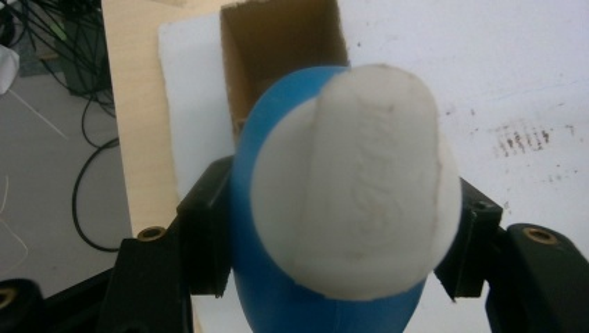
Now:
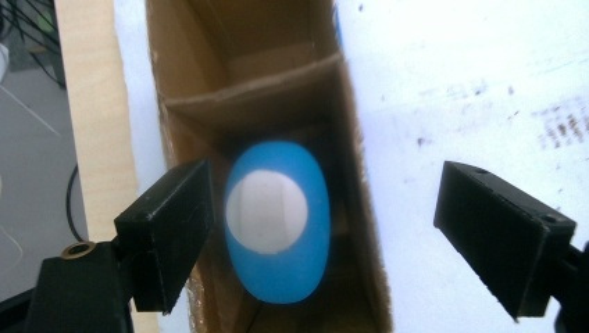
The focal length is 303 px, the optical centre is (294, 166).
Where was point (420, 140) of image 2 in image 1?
hidden
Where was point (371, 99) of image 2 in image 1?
hidden
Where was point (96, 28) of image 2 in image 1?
[141, 51]
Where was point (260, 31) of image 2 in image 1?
[282, 62]
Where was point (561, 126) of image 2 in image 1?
[509, 141]
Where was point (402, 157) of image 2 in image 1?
hidden
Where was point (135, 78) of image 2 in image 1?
[174, 94]
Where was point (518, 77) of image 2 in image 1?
[478, 102]
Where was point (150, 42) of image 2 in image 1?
[224, 80]
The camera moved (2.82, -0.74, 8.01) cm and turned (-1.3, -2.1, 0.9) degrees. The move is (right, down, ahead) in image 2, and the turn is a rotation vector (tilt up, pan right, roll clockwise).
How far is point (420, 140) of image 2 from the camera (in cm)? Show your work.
Same point in image 1: hidden, so can't triangulate
Depth by eye ≈ 30.3 cm
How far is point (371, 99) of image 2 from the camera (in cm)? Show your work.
Same point in image 1: hidden, so can't triangulate
Depth by eye ≈ 31.1 cm
